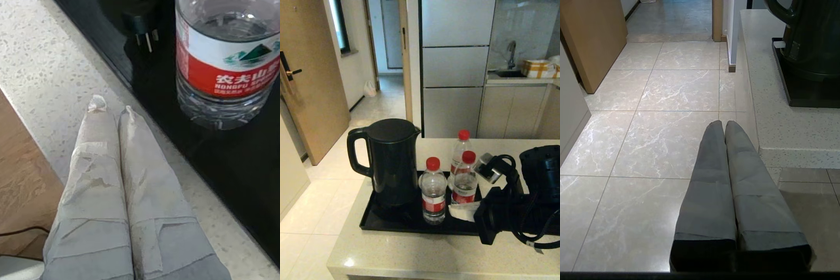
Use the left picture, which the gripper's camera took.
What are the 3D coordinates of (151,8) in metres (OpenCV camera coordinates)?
(0.008, -0.101, 0.273)

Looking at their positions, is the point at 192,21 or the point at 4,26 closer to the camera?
the point at 192,21

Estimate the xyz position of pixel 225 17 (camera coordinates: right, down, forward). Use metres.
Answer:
(0.037, -0.055, 0.164)

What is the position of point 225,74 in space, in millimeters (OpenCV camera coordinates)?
(45, -35, 199)

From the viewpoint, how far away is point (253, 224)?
256mm

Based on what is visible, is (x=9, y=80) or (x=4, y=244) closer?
(x=9, y=80)

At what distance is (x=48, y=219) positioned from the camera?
43.39 inches

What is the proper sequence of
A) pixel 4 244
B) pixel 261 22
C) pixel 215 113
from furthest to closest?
1. pixel 4 244
2. pixel 215 113
3. pixel 261 22

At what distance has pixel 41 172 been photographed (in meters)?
1.147

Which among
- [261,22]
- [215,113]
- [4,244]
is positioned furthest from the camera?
[4,244]

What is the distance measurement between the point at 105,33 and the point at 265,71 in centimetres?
15.4

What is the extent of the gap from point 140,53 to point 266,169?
0.443 ft

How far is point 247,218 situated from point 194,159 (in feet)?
0.177

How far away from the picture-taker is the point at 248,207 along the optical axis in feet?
0.854

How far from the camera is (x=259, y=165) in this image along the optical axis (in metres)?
0.269

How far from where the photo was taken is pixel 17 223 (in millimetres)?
1109

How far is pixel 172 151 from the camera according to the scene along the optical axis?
0.917 ft

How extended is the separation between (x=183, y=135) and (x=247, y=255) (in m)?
0.095

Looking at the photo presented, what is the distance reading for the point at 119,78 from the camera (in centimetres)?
29.5

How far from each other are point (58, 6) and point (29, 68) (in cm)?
6.6

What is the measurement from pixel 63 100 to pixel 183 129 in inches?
3.96

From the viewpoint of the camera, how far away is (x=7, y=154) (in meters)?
1.185

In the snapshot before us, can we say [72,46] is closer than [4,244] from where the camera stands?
Yes
